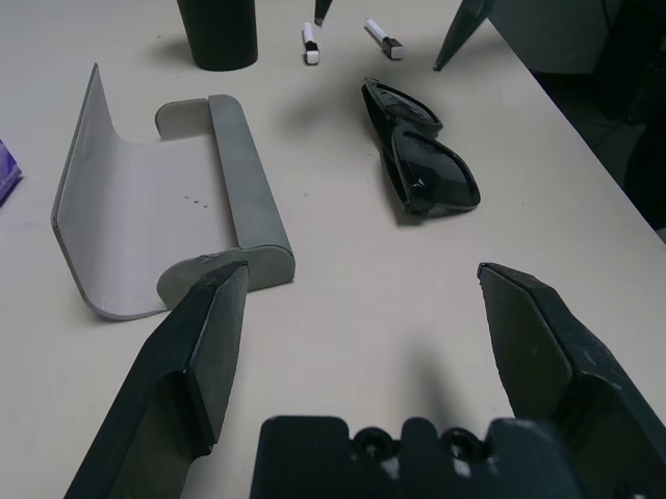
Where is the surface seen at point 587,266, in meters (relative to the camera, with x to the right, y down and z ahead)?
(0.118, 0.008, 0.189)

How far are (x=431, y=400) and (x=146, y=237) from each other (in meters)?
0.154

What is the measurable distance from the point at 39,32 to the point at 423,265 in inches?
20.56

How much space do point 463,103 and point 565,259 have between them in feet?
0.558

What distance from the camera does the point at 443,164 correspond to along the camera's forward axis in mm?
228

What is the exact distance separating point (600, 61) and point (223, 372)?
2.711m

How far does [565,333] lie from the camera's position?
8.3cm

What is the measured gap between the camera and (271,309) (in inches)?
6.86

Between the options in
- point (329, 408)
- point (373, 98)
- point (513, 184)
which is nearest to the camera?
point (329, 408)

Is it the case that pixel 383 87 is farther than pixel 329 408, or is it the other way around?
pixel 383 87

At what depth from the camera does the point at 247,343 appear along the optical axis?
16.2 cm

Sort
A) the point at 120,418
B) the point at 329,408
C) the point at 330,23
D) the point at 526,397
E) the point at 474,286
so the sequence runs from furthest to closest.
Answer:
the point at 330,23 → the point at 474,286 → the point at 329,408 → the point at 526,397 → the point at 120,418

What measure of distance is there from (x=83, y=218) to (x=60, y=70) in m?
0.298

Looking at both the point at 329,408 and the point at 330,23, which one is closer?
the point at 329,408

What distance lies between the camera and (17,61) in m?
0.390

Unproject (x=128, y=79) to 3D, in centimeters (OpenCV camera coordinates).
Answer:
(-18.0, -15.0, 35.7)

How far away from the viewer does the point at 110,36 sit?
444 mm

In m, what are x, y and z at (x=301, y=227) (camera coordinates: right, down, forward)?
(-0.017, -0.012, 0.212)

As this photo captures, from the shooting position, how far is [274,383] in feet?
0.492

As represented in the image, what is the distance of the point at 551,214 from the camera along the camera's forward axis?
8.55 inches

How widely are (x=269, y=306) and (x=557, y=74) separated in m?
2.614

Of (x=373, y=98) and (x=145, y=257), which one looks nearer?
(x=145, y=257)

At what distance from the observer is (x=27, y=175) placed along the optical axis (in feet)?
0.817
